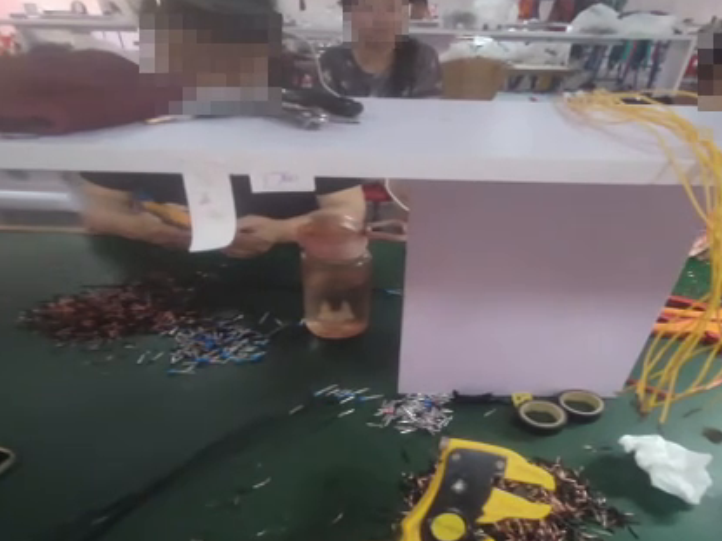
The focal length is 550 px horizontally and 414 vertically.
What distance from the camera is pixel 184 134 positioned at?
13.54 inches

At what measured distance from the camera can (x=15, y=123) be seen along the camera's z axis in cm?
32.8

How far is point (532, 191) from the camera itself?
1.472 feet

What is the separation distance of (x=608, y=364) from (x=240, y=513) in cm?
39.4

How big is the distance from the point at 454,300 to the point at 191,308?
413 mm

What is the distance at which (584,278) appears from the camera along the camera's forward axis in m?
0.497

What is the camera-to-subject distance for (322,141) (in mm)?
342

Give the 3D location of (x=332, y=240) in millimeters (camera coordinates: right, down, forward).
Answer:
(-28, -39, 601)

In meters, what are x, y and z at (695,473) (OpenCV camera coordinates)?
(0.292, 0.234, 0.439)

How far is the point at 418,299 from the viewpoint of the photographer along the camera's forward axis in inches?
19.39

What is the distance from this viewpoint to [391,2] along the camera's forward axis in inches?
61.27

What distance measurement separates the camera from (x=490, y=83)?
222.8 centimetres

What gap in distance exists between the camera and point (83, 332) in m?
0.699

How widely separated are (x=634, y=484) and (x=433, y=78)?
1.523m

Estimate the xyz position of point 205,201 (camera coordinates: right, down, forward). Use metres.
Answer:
(-0.086, -0.049, 0.322)
